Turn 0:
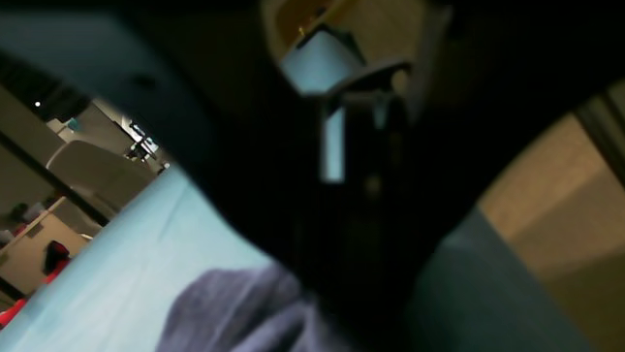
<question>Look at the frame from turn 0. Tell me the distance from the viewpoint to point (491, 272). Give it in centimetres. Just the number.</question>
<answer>12.4</answer>
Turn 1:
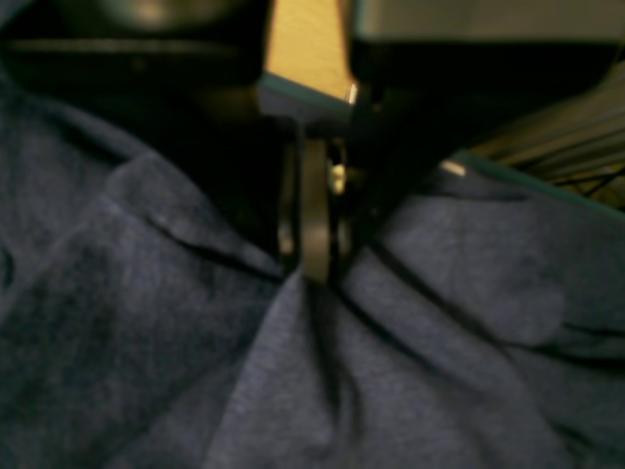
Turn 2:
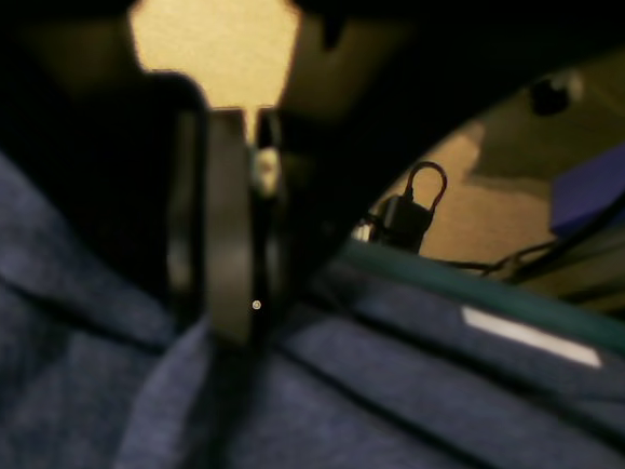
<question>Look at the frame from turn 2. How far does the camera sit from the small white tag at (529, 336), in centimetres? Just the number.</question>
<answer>15.0</answer>
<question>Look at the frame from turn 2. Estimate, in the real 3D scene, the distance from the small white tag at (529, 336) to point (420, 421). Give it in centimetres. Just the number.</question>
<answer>4.0</answer>
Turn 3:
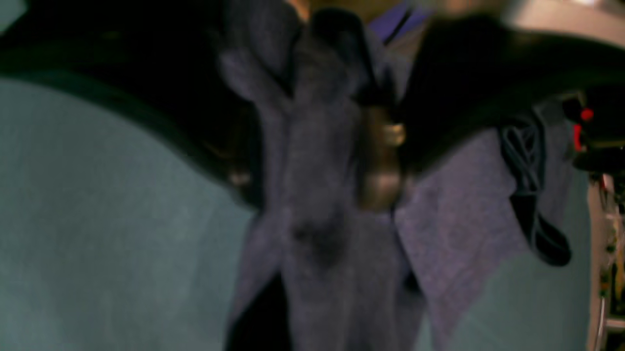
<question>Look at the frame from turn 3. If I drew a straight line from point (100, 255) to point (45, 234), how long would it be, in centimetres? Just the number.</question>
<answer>1.6</answer>
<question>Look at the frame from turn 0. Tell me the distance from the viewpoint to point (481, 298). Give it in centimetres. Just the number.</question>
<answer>11.5</answer>
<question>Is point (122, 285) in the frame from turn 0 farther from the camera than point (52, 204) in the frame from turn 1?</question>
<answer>yes</answer>
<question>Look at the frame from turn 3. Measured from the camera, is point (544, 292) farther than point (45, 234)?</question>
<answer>yes</answer>
